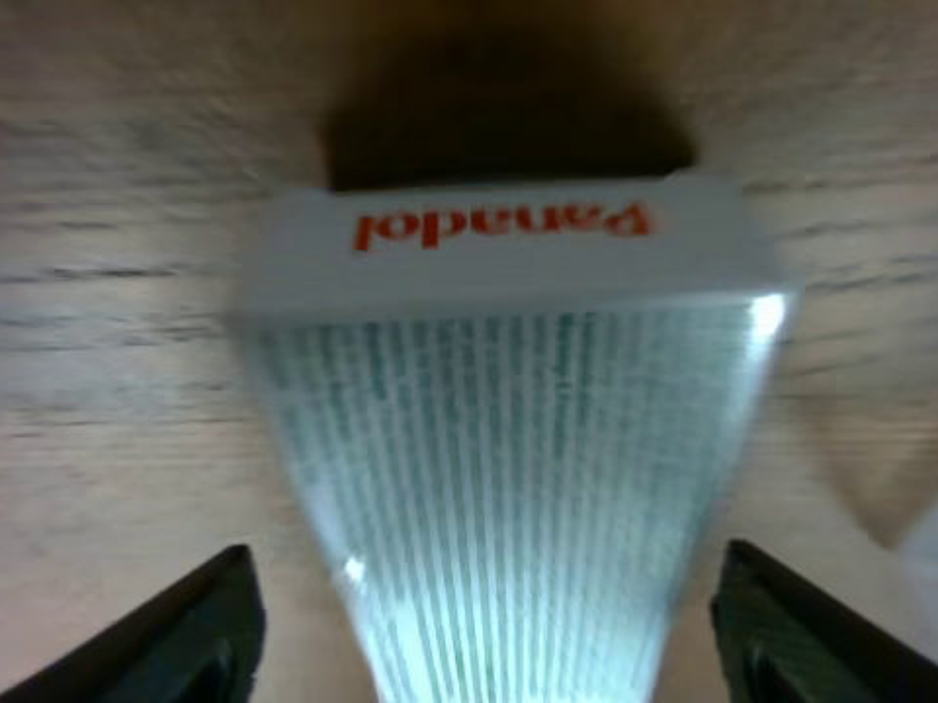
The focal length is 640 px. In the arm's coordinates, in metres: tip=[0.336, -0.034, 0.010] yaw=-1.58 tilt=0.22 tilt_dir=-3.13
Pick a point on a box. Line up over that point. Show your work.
Box: pixel (507, 338)
Spot straight below the gripper: (488, 577)
Offset right in the image ~ 0.002 m
Offset up in the image ~ 0.049 m
Image right, in the arm's axes = (cos(yaw), sin(yaw)) = (cos(-1.58), sin(-1.58)) = (-0.009, -1.000)
Image up, in the arm's axes = (-sin(yaw), cos(yaw)) = (1.000, -0.009)
Move = offset right * image right + offset up * image up = 0.002 * (-0.009, -1.000) + 0.049 * (1.000, -0.009) = (0.049, -0.002) m
Target = tip + move = (0.336, -0.034) + (0.049, -0.002) = (0.385, -0.036) m
Length of the move = sqrt(0.049**2 + (-0.002)**2) = 0.049 m
Lined up already (within 0.02 m)? 0.049 >= 0.02, so no
